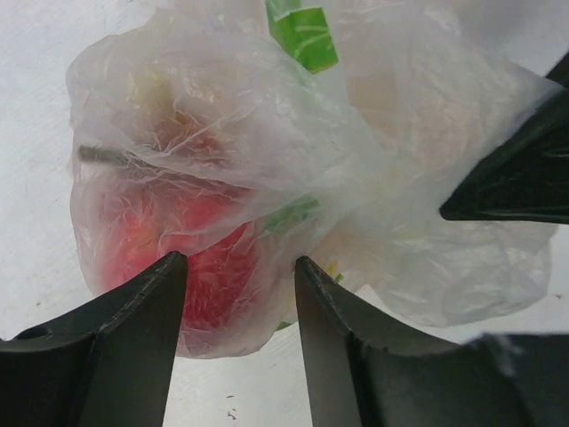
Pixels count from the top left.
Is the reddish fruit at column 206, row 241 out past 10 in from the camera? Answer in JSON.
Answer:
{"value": false}
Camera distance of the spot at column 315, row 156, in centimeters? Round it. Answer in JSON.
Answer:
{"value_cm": 16}
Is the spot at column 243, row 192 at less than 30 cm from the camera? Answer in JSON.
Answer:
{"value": true}
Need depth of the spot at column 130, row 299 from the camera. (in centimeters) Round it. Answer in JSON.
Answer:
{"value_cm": 9}
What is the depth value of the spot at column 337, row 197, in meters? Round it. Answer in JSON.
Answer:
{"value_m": 0.16}
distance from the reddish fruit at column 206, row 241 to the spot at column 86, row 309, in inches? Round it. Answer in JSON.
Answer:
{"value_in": 3}
